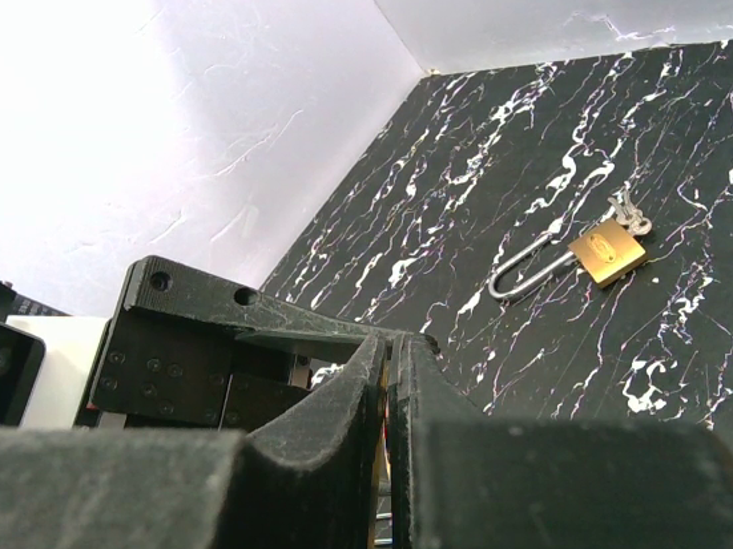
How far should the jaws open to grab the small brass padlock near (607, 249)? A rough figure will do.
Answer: ~5 cm
